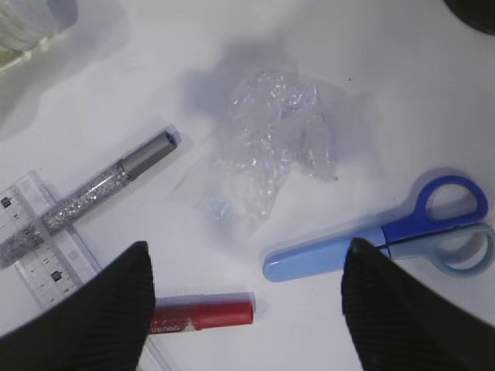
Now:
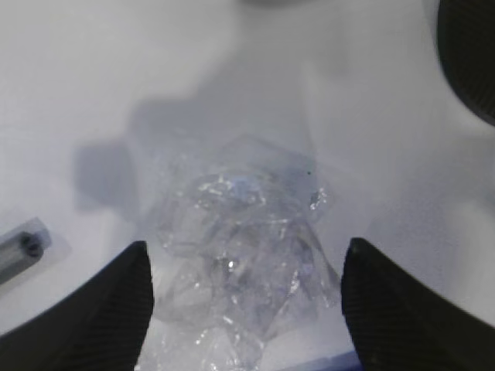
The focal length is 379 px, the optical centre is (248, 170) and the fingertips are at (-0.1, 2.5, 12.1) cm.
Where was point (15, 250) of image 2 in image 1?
[163, 140]
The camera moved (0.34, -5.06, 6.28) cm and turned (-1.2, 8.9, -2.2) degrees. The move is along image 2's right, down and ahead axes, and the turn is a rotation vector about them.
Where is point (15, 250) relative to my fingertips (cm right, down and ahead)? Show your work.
Match in image 1: (163, 140)
Lens distortion: small
Corrected for the turn = (163, 140) rotated by (1.2, -8.9, 2.2) degrees = (100, 126)
Parallax in y = 126 - 250 = -124 px
Pixels from centre = 126 - 170 = -44 px
Depth = (focal length × move down - pixels from centre × move ahead) / parallax = (379 × (-5.06) - (-44) × 6.28) / (-124) = (-1917.74 - (-276.32)) / (-124) = -1641.42 / (-124) = 13.2 cm
Right of the camera = (x - centre x) × depth / focal length = (15 - 248) × 13.2 / 379 = -8.1 cm
Down from the camera = (y - centre y) × depth / focal length = (250 - 170) × 13.2 / 379 = 2.8 cm
Offset = (right, down, depth) - fingertips = (-8.1, 2.8, 13.2) - (-0.1, 2.5, 12.1) = (-8.0, 0.3, 1.1) cm
Between the fingers? no
